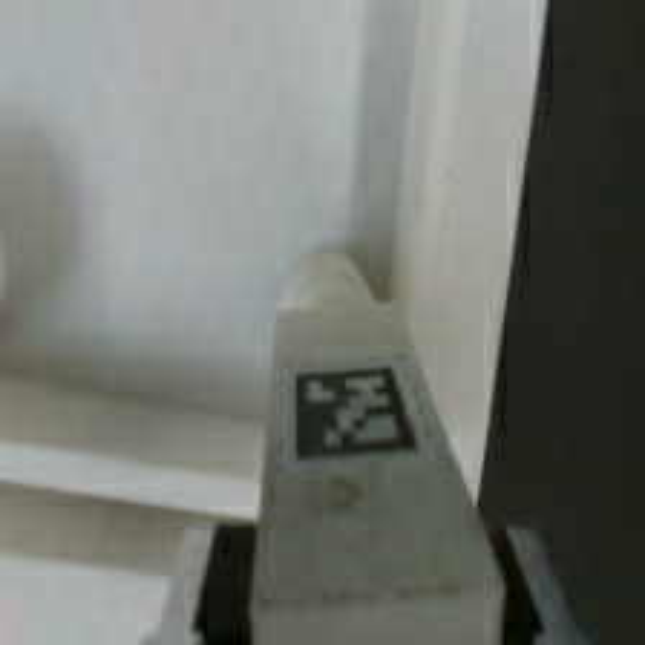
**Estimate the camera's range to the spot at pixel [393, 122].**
140 millimetres

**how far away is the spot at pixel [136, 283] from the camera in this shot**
139 millimetres

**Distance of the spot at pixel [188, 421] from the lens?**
141 millimetres

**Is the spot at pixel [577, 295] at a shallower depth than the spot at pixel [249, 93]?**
Nope

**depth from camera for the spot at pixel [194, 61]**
132 millimetres

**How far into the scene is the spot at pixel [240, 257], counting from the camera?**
141 millimetres

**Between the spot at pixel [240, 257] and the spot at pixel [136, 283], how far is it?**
31 millimetres

